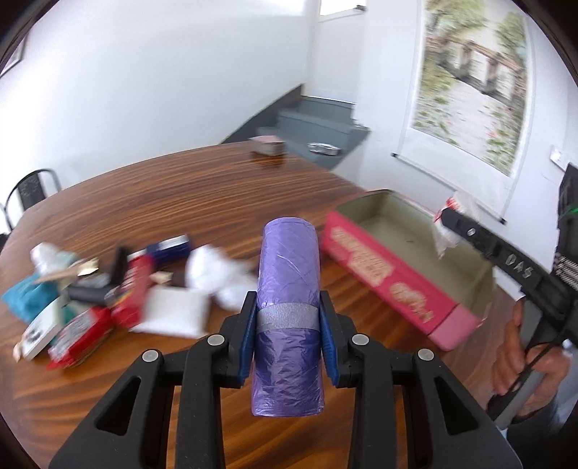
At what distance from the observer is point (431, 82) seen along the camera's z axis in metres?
0.789

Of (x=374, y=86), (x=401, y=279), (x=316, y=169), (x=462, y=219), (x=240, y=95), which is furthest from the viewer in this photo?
(x=240, y=95)

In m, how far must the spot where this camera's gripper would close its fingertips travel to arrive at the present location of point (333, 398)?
0.114

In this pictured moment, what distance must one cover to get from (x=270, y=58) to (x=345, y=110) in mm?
838

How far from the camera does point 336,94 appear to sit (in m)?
1.557

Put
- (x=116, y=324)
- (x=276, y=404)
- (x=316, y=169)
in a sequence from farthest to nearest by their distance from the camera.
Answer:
(x=316, y=169) → (x=116, y=324) → (x=276, y=404)

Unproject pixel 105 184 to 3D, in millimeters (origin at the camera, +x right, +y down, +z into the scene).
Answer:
(-498, -156, 450)

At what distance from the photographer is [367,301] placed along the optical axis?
0.806ft

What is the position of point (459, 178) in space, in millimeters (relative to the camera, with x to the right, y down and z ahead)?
(928, -334, 883)

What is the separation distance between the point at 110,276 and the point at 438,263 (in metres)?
0.473

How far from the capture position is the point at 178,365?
0.219 feet

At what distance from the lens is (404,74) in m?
0.910

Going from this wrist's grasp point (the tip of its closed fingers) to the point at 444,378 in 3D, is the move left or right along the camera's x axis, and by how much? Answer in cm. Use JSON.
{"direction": "right", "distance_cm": 5.6}

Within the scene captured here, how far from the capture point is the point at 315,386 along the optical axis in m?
0.083

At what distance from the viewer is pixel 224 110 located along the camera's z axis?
1608 mm

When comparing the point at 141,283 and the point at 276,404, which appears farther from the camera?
the point at 141,283

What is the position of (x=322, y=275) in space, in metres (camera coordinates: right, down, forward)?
(0.047, 0.044, 0.275)

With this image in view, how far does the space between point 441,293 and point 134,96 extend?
1.981m

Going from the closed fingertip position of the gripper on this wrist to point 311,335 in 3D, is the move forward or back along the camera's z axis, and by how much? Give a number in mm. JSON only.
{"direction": "back", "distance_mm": 34}

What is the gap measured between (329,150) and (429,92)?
758 millimetres

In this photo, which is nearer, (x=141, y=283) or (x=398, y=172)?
(x=141, y=283)

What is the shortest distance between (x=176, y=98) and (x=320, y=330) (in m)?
1.908

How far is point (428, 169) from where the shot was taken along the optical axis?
1.038 meters

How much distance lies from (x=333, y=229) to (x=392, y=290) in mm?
112

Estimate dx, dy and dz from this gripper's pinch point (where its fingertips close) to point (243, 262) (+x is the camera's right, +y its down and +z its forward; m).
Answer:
(-0.054, -0.007, 0.152)

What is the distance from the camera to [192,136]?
1.608 m
